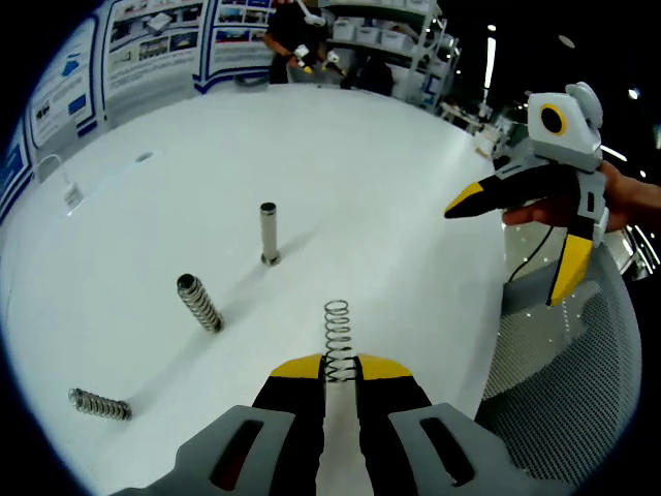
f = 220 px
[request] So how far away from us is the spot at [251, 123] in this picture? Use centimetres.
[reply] 40.6 centimetres
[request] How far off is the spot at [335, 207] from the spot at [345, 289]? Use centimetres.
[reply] 10.9 centimetres
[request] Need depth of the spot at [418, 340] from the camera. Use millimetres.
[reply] 162 millimetres
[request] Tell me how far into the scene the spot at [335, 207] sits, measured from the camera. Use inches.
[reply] 9.9 inches
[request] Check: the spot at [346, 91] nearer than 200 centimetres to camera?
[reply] yes
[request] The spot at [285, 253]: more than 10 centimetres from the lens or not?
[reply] yes
